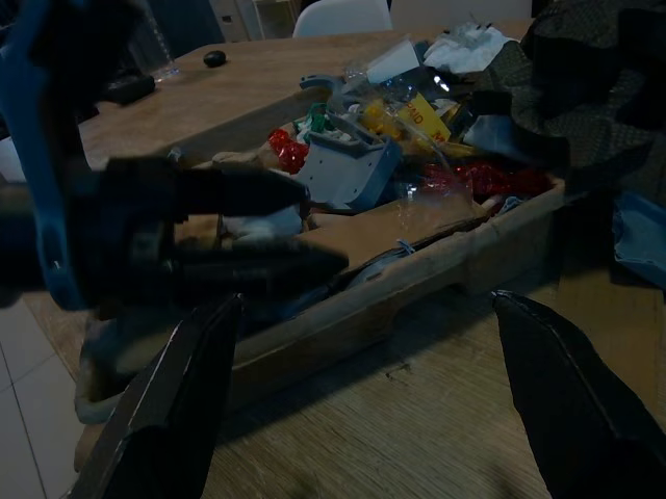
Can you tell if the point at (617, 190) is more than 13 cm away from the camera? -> Yes
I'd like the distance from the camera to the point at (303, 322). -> ~15.4 cm
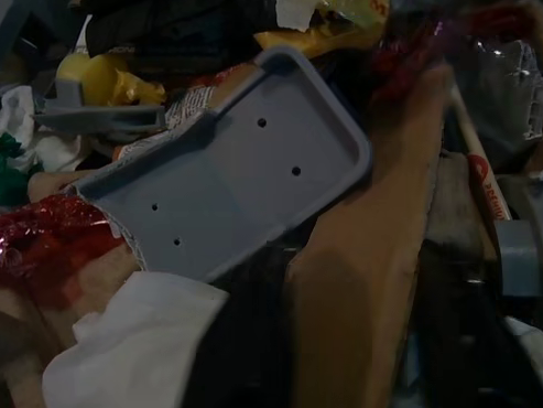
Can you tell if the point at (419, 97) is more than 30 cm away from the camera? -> No
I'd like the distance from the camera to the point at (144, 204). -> ~14.4 cm
